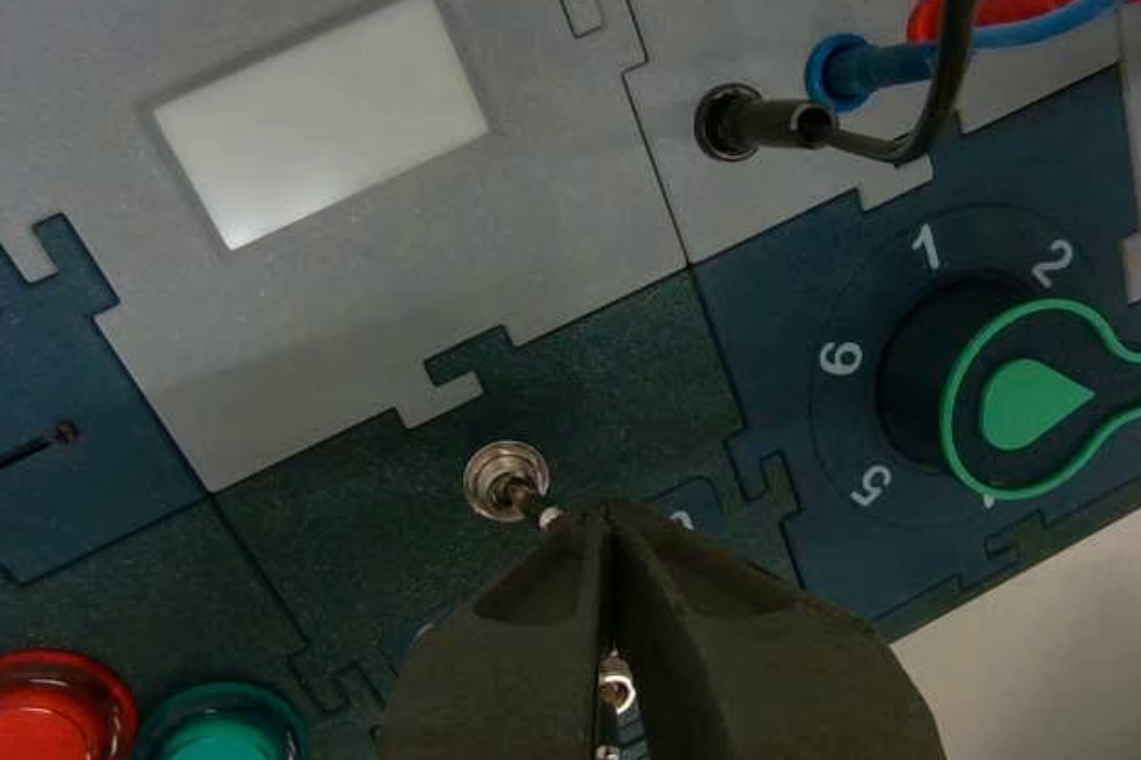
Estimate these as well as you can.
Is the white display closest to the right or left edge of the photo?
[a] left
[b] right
[a] left
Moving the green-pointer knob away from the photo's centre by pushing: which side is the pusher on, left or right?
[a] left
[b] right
[a] left
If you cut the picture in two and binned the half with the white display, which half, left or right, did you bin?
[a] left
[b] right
[a] left
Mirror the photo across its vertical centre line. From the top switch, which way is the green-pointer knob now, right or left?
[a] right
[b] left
[b] left
